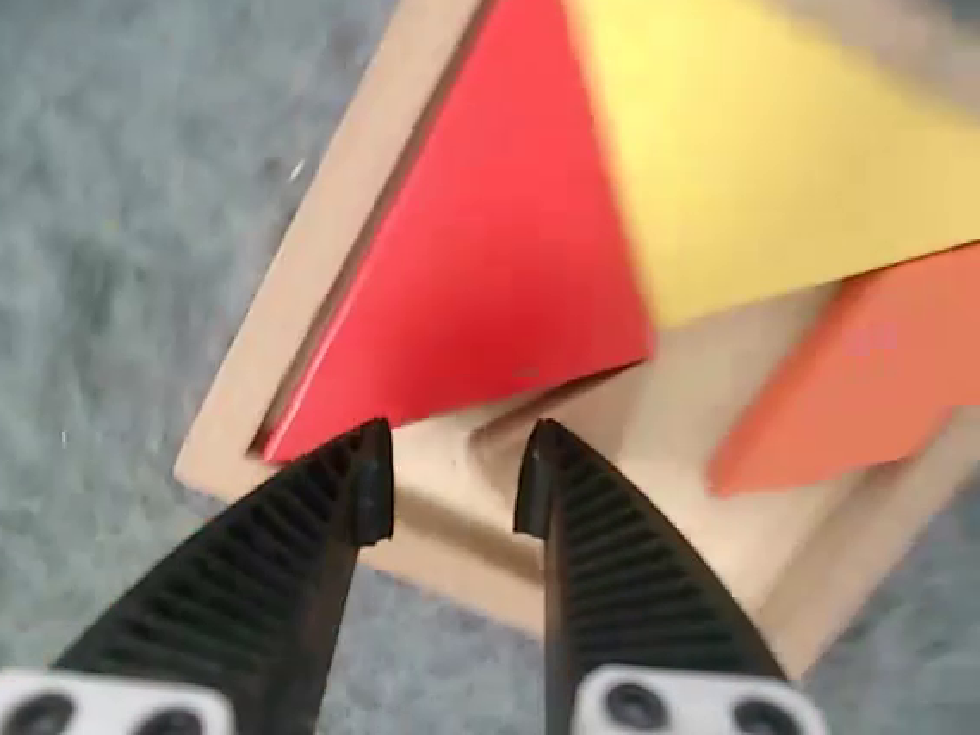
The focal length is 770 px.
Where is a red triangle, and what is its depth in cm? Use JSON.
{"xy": [491, 291], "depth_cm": 12.3}
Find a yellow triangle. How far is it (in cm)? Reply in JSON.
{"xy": [779, 162], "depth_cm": 11.8}
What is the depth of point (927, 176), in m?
0.12
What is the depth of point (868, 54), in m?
0.11
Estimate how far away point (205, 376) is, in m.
0.14
